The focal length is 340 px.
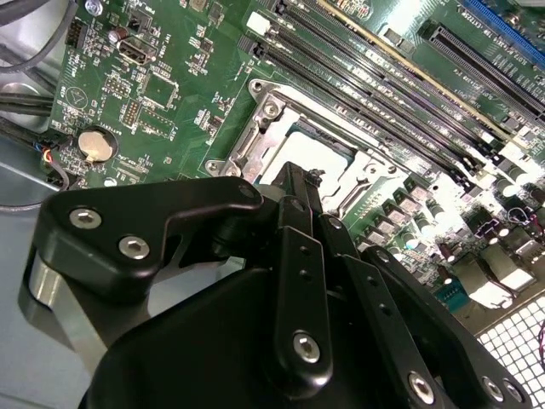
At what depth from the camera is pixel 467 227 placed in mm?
226

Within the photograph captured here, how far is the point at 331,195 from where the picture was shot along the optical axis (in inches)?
8.22

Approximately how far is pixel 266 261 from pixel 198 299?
0.092 ft

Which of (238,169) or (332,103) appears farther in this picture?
(238,169)

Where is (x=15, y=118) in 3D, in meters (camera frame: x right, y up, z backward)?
(-0.164, 0.054, -0.214)

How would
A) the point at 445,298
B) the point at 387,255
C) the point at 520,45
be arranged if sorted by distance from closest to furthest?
the point at 387,255 < the point at 520,45 < the point at 445,298

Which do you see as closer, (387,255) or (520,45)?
(387,255)

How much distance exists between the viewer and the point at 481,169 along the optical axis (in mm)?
187

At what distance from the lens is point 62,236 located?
2.56 inches

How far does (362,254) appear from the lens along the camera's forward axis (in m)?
0.12

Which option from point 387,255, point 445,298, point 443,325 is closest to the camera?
point 443,325

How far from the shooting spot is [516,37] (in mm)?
155

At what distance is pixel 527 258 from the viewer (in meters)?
0.22

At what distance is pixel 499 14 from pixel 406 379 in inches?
6.47

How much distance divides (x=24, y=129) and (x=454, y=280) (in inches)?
12.55

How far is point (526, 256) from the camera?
216 millimetres

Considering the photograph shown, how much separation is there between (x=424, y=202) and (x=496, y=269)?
0.217ft

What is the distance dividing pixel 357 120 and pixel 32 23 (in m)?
0.19

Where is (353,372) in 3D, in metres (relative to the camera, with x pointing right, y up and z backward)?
(0.017, -0.036, -0.070)

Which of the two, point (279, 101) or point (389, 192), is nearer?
point (279, 101)

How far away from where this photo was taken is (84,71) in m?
0.18

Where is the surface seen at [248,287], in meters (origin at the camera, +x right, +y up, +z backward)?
(-0.006, -0.020, -0.081)

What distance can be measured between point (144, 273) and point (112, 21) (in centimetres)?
15.5
